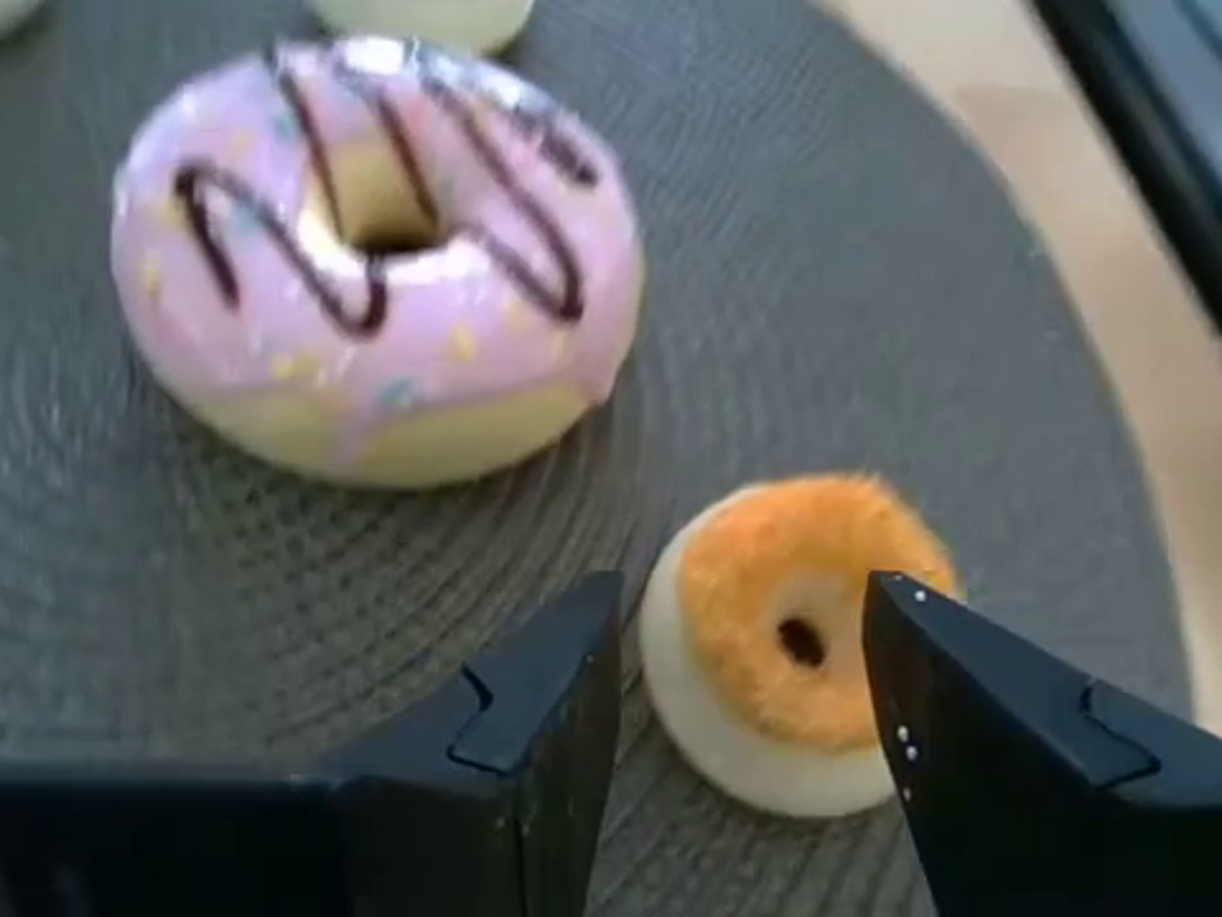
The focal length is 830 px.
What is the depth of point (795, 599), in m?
0.120
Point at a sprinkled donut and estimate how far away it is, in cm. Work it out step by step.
Pixel: (344, 131)
Edges: (113, 263), (640, 263)
Apparent span = 640 − 113 = 527 px
True span ≈ 7.7 cm
Distance from the camera = focal length × true span ÷ apparent span = 830 × 7.7 ÷ 527 = 12.1 cm
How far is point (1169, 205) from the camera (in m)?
0.215
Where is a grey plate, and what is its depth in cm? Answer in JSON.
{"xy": [118, 597], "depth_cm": 11.8}
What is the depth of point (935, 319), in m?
0.181
